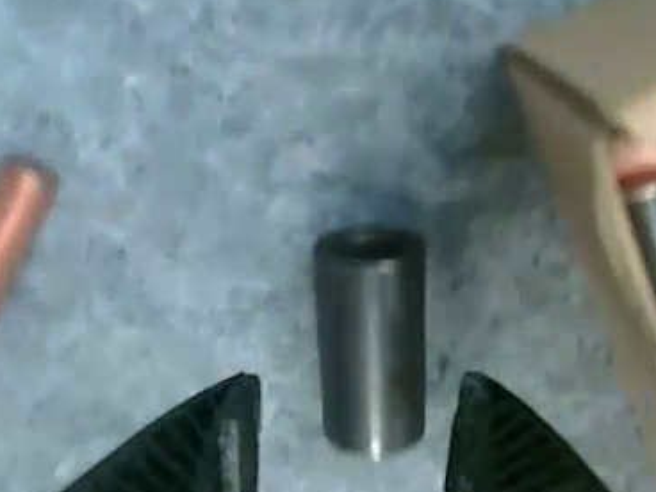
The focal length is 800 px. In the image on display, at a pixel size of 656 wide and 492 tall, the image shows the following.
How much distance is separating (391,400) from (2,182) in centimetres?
7.0

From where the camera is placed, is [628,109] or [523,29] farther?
[523,29]

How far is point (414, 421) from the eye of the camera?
0.433 ft

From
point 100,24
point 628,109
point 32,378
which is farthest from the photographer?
point 32,378

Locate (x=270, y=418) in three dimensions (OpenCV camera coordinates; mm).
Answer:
(-11, 31, 146)

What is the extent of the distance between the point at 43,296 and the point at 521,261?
82 mm

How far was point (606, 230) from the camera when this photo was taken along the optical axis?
0.08m

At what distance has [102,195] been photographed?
0.432ft

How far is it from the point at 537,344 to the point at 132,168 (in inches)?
2.97

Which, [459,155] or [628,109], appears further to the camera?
[459,155]

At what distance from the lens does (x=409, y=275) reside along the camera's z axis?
0.405 ft

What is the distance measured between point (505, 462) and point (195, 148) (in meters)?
0.07

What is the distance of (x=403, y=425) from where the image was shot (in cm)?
13.1

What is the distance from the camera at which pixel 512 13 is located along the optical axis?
121mm

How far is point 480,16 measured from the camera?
0.12 metres

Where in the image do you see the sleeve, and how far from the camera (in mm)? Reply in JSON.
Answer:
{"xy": [368, 339], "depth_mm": 124}

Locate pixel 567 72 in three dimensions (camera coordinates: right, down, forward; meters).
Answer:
(0.028, -0.020, 0.095)

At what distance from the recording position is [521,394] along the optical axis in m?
0.14
